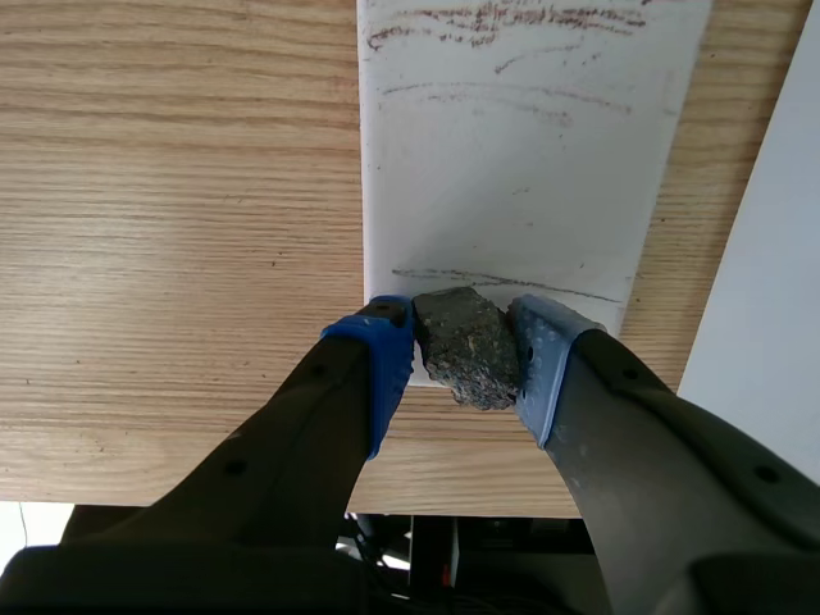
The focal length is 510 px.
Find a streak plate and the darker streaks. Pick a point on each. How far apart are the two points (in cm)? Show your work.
Streak plate: at (511, 168), depth: about 9.9 cm
Darker streaks: at (511, 19), depth: about 8.5 cm
Difference in the image plane: about 2.2 cm
Depth difference = 9.9 - 8.5 = 1.4 cm
Total distance = sqrt(difference in the image plane^2 + depth difference^2) = sqrt(2.2^2 + 1.4^2) = 2.6 cm
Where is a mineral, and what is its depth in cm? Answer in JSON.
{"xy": [469, 350], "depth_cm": 12.0}
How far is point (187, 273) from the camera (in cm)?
12.4
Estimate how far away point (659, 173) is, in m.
0.100
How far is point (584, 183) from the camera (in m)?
0.101
